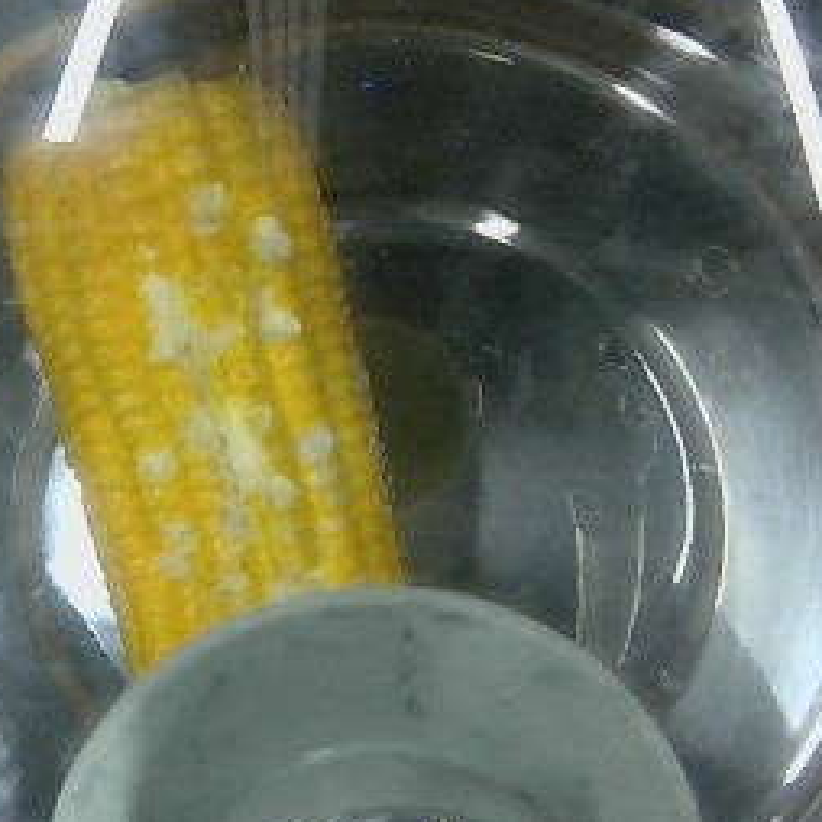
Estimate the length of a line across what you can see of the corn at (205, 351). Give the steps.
True size ≈ 5.0 cm
Opposite edges: (52, 399), (349, 307)
Size in the image = √((349 - 52)² + (399 - 307)²) = 311 px
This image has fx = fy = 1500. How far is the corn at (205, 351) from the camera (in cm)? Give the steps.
Depth = focal length · true size / size in the image = 1500 · 5.0 / 311 = 24.1 cm
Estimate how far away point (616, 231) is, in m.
0.261
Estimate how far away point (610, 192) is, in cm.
25.4
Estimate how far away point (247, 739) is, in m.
0.150
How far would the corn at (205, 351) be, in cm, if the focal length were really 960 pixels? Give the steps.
Depth = focal length · true size / size in the image = 960 · 5.0 / 311 = 15.4 cm
